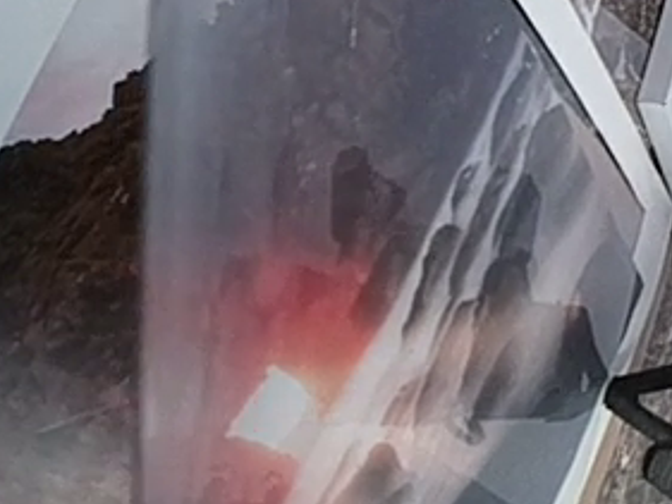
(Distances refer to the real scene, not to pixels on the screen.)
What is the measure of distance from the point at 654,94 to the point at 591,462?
184 millimetres

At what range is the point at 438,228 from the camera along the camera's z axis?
0.806 ft

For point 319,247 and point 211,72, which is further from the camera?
point 319,247

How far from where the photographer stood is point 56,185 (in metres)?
0.148

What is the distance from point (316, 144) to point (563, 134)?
0.138m

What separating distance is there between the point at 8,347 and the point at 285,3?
0.321 feet

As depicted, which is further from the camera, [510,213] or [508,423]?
[508,423]

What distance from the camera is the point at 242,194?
0.183 metres

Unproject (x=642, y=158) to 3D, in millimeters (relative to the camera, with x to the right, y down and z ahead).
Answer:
(147, -42, 374)

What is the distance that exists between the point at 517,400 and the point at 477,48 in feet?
0.459

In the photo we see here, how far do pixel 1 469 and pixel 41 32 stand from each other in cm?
8.6

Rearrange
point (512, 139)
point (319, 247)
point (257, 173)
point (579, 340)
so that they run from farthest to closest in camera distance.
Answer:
point (579, 340), point (512, 139), point (319, 247), point (257, 173)

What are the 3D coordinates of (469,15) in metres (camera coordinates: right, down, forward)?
(0.042, -0.071, 0.240)

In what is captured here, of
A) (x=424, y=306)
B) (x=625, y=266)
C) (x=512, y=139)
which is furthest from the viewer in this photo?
(x=625, y=266)

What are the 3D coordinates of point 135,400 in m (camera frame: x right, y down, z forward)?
(-0.043, 0.032, 0.171)

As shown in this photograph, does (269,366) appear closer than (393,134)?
Yes

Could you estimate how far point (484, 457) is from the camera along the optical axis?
11.91 inches

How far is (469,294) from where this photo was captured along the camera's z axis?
267 mm

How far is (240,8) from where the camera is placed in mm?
172

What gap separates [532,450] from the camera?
1.102 feet

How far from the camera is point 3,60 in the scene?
0.440 feet

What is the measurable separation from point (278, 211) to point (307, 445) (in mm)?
68

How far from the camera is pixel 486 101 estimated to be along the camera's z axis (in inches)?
10.04
